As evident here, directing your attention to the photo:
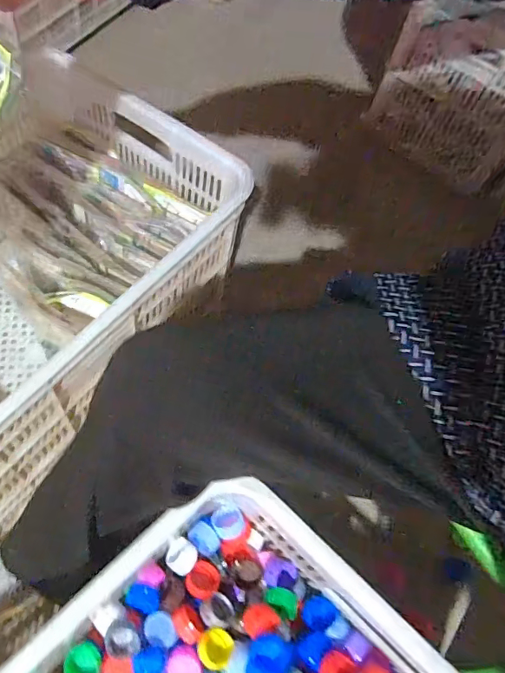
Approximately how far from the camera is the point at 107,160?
2.465 ft

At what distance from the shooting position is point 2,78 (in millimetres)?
389

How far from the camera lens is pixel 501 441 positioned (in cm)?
36.1

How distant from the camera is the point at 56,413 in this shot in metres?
0.552

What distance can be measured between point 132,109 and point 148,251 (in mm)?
192

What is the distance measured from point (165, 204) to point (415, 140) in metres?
0.577

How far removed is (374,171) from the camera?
109.8 cm

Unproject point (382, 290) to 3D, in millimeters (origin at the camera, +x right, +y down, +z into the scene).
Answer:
(97, -33, 438)

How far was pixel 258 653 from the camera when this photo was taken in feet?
1.449

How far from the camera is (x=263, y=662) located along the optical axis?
43.7cm

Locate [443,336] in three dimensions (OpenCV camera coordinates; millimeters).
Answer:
(133, 5, 402)

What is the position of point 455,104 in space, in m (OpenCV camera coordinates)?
(0.341, -0.408, 1.023)

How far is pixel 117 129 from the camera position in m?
0.726

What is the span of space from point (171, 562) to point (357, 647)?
19.1 centimetres

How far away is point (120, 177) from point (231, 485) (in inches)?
20.38

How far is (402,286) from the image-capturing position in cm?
44.1
